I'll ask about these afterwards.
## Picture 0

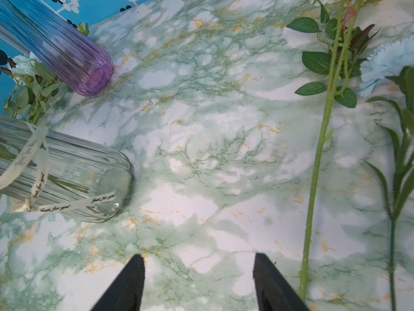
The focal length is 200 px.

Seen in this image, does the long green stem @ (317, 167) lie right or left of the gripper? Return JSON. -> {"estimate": "right"}
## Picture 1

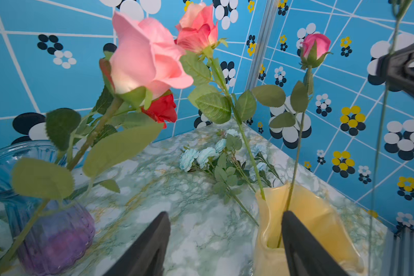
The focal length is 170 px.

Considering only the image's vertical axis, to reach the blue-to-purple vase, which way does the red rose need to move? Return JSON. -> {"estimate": "down"}
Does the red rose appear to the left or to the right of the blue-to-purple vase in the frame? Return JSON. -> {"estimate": "right"}
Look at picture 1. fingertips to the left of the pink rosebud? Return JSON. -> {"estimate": false}
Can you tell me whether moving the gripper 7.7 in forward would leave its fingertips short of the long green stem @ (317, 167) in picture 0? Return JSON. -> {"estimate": false}
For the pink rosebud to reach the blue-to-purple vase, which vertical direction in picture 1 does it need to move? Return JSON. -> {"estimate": "down"}
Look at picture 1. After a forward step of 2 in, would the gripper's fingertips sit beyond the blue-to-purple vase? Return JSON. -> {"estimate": false}
